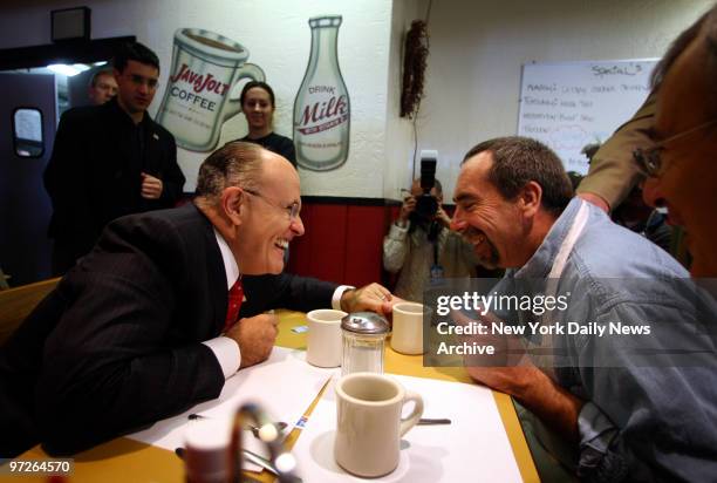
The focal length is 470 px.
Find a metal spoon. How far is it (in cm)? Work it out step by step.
Location: (250, 427)
Edge pixels: (188, 416), (284, 429)
Size in pixels = sqrt((284 - 188)^2 + (429 - 416)^2) = 97 px
Real size ≈ 11.5 cm
Depth = focal length * real size / size in pixels = 470 * 11.5 / 97 = 55.7 cm
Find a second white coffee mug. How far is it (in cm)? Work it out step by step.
Location: (371, 422)
Edge pixels: (363, 475), (380, 374)
Size in pixels = sqrt((380 - 363)^2 + (475 - 374)^2) = 102 px
Real size ≈ 11.3 cm
Depth = focal length * real size / size in pixels = 470 * 11.3 / 102 = 52.1 cm
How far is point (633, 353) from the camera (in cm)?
58.2
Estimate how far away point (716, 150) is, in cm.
50.0
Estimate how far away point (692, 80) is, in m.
0.499
